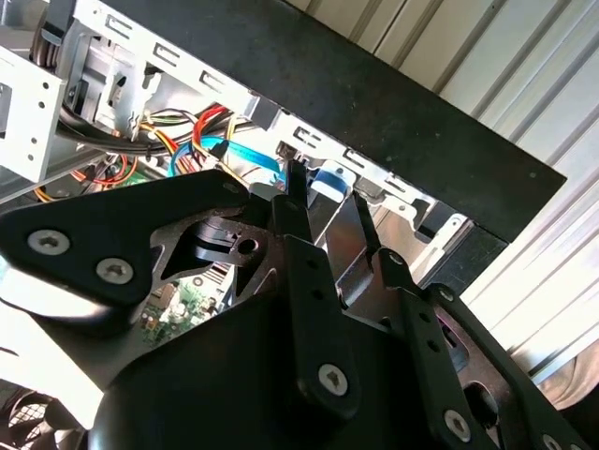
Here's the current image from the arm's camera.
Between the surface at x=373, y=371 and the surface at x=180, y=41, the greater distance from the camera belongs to the surface at x=180, y=41.
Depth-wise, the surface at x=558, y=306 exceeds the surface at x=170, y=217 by 11.1in.
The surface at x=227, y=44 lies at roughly 5.8in from the camera.
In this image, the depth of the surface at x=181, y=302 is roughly 16.1in.
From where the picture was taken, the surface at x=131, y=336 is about 2.8in away.
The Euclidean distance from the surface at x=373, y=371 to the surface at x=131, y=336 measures 2.0in.
